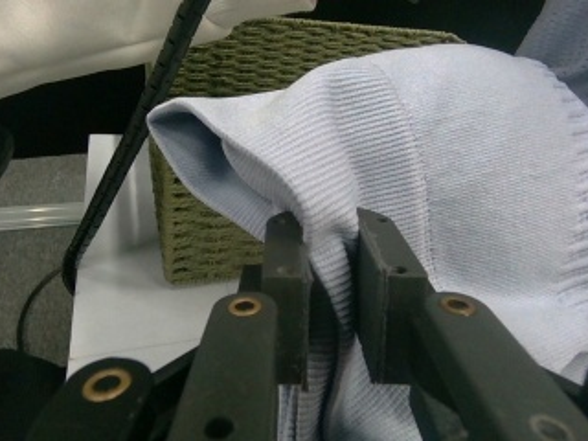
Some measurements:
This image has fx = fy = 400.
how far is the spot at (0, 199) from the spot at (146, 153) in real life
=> 1.082 m
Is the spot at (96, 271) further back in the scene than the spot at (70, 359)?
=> yes
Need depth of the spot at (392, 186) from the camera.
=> 0.122 m
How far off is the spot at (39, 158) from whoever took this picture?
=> 1.356 m
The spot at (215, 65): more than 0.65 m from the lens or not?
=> no
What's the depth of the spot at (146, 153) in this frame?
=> 0.402 m
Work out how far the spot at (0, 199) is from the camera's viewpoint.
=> 1.192 m
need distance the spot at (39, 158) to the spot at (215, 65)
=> 1.202 m
